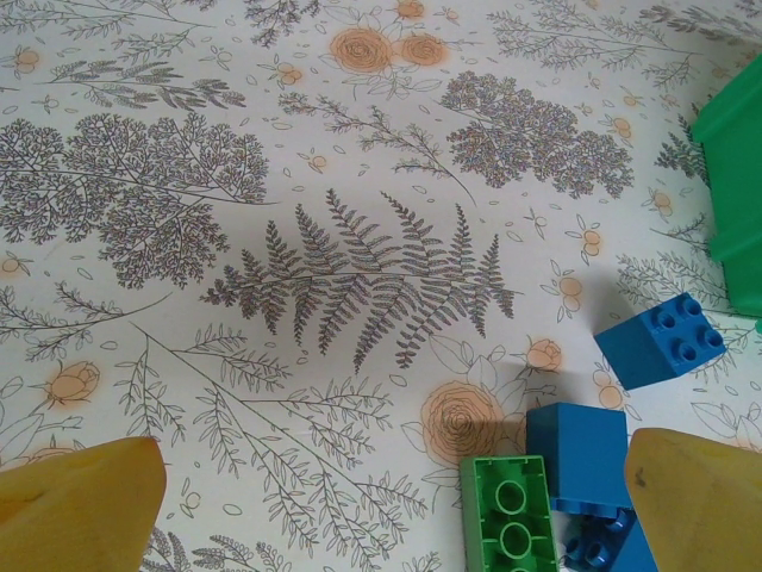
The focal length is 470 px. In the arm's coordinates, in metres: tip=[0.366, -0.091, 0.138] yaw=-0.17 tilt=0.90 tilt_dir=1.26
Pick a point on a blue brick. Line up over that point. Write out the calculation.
Blue brick: at (610, 545)
Where the gripper would land: (345, 480)
Gap right in the image ≈ 0.105 m
Gap up in the image ≈ -0.026 m
Image right, in the arm's axes = (cos(yaw), sin(yaw)) = (cos(-0.17), sin(-0.17)) = (0.986, -0.169)
Image up, in the arm's axes = (-sin(yaw), cos(yaw)) = (0.169, 0.986)
Move = gap right · image right + gap up · image up = 0.105 · (0.986, -0.169) + (-0.026) · (0.169, 0.986) = (0.099, -0.043) m
New position = tip + move = (0.366, -0.091) + (0.099, -0.043) = (0.465, -0.134) m
Distance to move = √(0.099² + (-0.043)²) = 0.108 m
Lined up before moving (within 0.02 m)? 0.108 ≥ 0.02, so no
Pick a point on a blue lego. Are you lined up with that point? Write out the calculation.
Blue lego: at (668, 340)
Where the gripper would land: (345, 480)
Gap right in the image ≈ 0.141 m
Gap up in the image ≈ 0.057 m
Image right, in the arm's axes = (cos(yaw), sin(yaw)) = (cos(-0.17), sin(-0.17)) = (0.986, -0.169)
Image up, in the arm's axes = (-sin(yaw), cos(yaw)) = (0.169, 0.986)
Move = gap right · image right + gap up · image up = 0.141 · (0.986, -0.169) + 0.057 · (0.169, 0.986) = (0.149, 0.032) m
New position = tip + move = (0.366, -0.091) + (0.149, 0.032) = (0.515, -0.059) m
Distance to move = √(0.149² + 0.032²) = 0.152 m
Lined up (within 0.02 m)? 0.152 ≥ 0.02, so no
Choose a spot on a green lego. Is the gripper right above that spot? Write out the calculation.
Green lego: at (506, 507)
Where the gripper would land: (345, 480)
Gap right in the image ≈ 0.067 m
Gap up in the image ≈ -0.011 m
Image right, in the arm's axes = (cos(yaw), sin(yaw)) = (cos(-0.17), sin(-0.17)) = (0.986, -0.169)
Image up, in the arm's axes = (-sin(yaw), cos(yaw)) = (0.169, 0.986)
Move = gap right · image right + gap up · image up = 0.067 · (0.986, -0.169) + (-0.011) · (0.169, 0.986) = (0.064, -0.022) m
New position = tip + move = (0.366, -0.091) + (0.064, -0.022) = (0.430, -0.113) m
Distance to move = √(0.064² + (-0.022)²) = 0.068 m
Lined up (within 0.02 m)? 0.068 ≥ 0.02, so no
